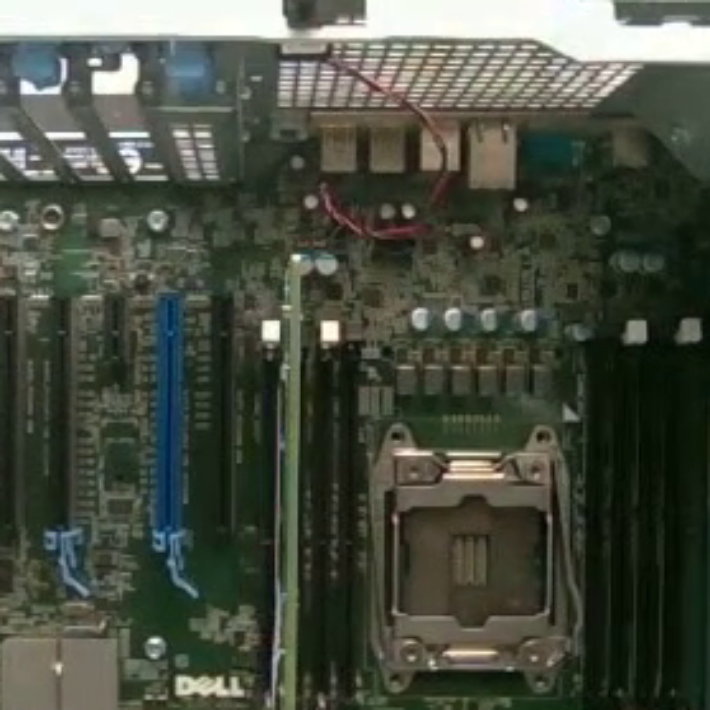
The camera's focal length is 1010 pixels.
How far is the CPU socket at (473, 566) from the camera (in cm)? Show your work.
Actual size ≈ 8.4 cm
Edge pixels: (473, 451), (473, 670)
Size in pixels = 670 - 451 = 219 px
Depth = focal length * actual size / size in pixels = 1010 * 8.4 / 219 = 38.7 cm
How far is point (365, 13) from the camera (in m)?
0.239
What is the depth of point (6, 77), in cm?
28.0
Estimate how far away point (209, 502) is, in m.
0.388
